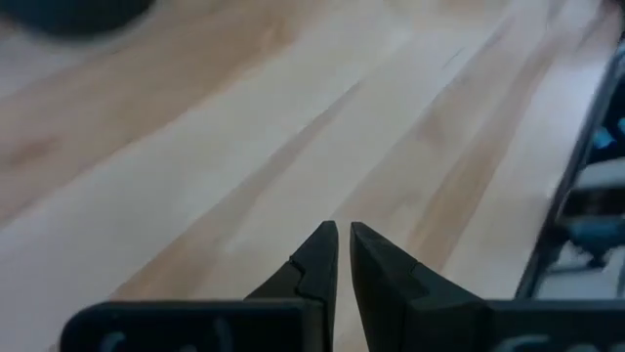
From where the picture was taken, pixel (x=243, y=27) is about 17.6 centimeters away.
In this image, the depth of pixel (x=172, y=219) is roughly 14.0 centimeters.
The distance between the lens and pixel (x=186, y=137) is 15.0 centimeters.
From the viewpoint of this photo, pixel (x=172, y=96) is 15.1 centimeters away.
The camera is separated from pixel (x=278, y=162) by 16.7 centimeters.
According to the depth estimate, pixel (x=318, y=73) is 19.1 centimeters from the camera.
